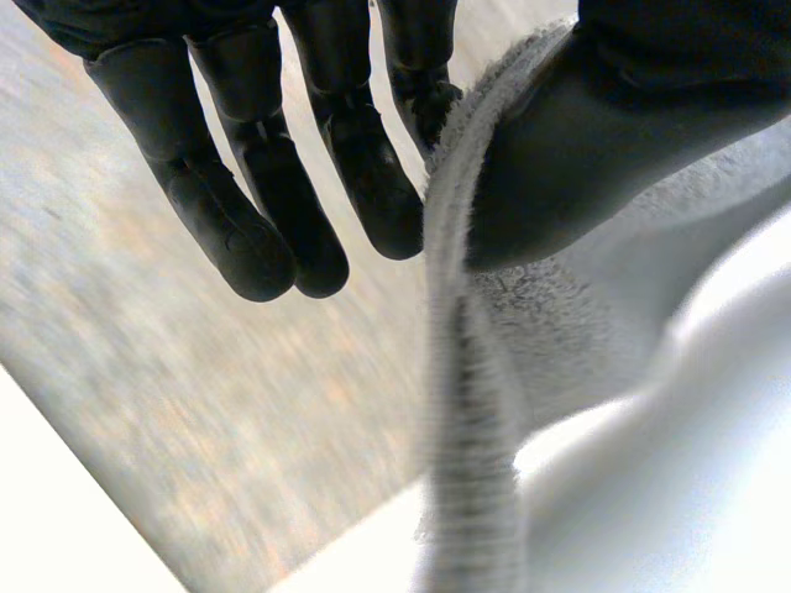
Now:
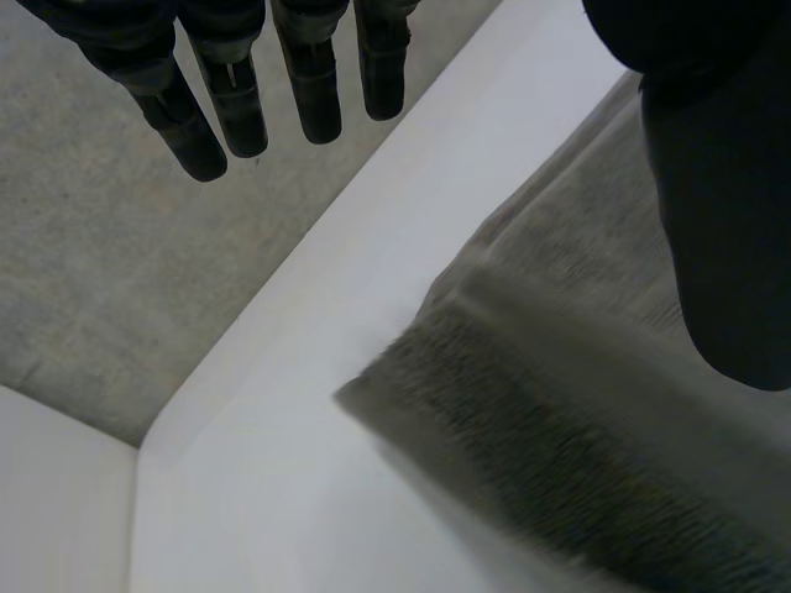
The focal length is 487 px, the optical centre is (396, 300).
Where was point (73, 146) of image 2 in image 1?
[281, 328]
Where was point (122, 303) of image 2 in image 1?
[268, 478]
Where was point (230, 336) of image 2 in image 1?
[357, 546]
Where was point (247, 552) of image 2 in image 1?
out of view
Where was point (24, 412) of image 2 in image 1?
[146, 570]
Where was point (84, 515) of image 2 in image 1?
out of view
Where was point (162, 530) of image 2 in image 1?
out of view
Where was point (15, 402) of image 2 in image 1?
[143, 555]
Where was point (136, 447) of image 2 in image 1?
out of view
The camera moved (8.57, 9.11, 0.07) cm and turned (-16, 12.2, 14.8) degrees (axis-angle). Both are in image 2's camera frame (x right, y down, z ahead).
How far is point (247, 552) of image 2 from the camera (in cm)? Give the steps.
In image 1: out of view, so can't triangulate
Depth ~ 28.5 cm
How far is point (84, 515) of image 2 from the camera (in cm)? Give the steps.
In image 1: out of view, so can't triangulate
Depth ~ 41.9 cm
